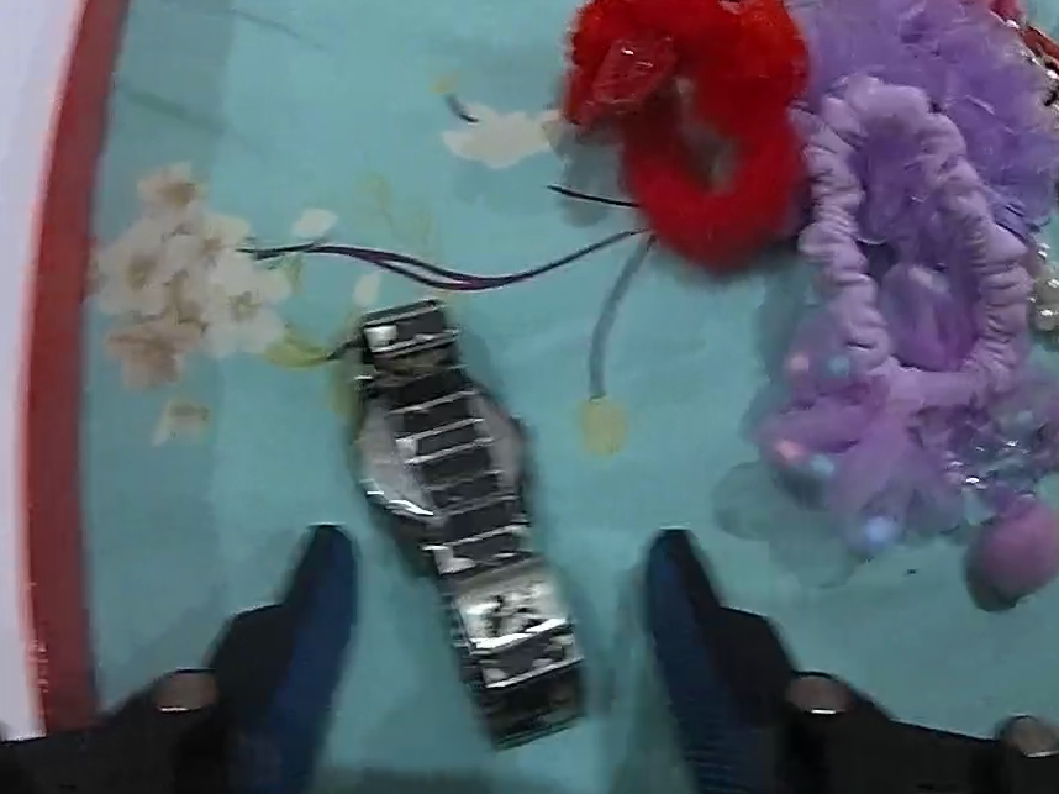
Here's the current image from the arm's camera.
I'm about to grab the metal watch @ (465,500). How wide is it (cm)? Return JSON.
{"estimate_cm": 2.4}

How long is the metal watch @ (465,500) please (cm)? Return JSON.
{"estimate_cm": 7.4}

If you stretched a string from the red scrunchie @ (694,124) straight to the red-rimmed white tray @ (77,235), how long would it be (cm)? Return JSON.
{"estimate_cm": 11.4}

